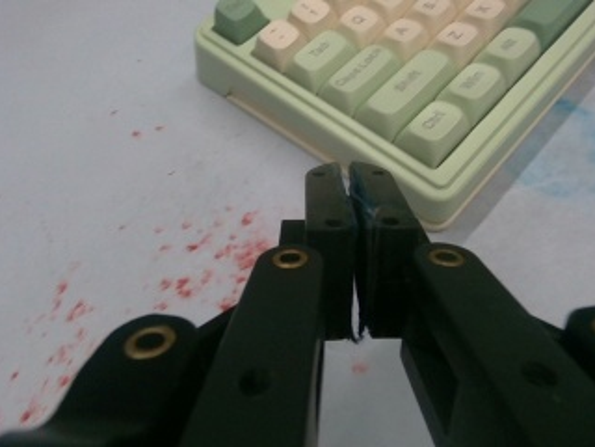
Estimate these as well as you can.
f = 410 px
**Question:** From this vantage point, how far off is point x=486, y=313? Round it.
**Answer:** About 6 cm

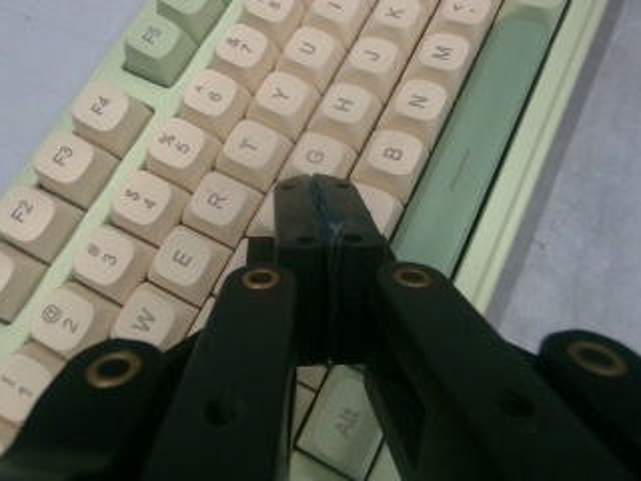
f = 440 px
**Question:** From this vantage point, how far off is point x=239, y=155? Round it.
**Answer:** About 12 cm

